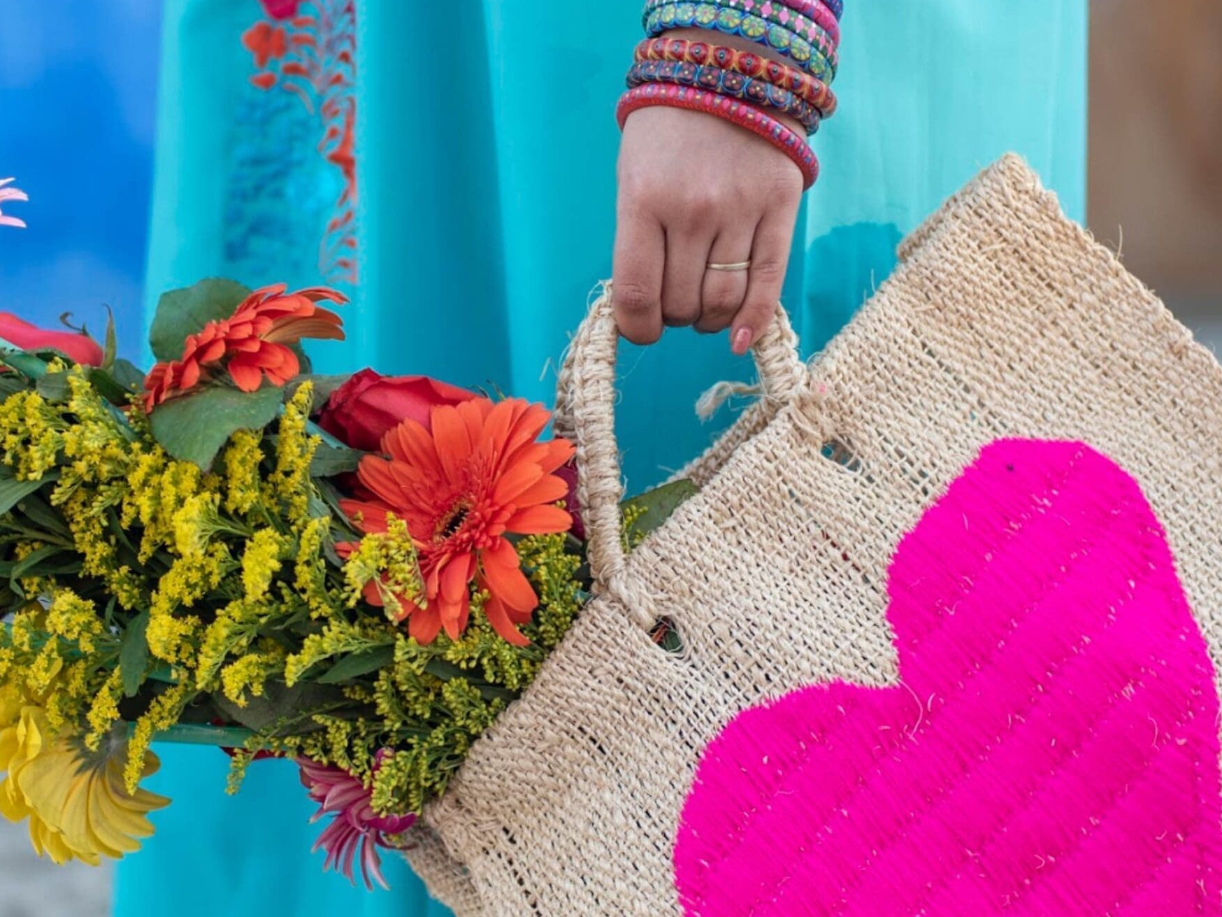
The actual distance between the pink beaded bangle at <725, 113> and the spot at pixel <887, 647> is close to 0.201 m.
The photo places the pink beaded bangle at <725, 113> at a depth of 0.912 m.
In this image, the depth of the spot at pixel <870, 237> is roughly 1.072 m.
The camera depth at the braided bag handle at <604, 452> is 0.937 m.
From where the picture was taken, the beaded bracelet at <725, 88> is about 0.913 m away.
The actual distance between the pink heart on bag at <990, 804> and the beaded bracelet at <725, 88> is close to 0.273 m.
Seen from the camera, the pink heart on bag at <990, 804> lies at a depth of 0.929 m.
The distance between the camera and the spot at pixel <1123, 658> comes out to 0.933 m.
